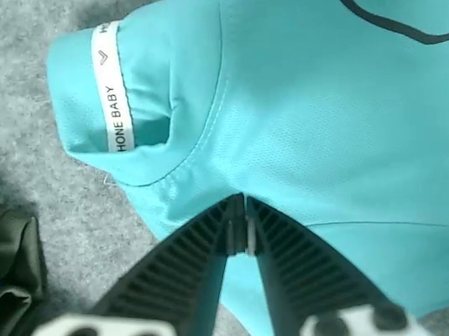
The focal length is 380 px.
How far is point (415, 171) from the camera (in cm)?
17.4
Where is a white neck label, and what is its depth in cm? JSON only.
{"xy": [113, 90], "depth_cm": 14.4}
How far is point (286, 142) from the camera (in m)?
0.166
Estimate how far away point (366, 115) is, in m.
0.165
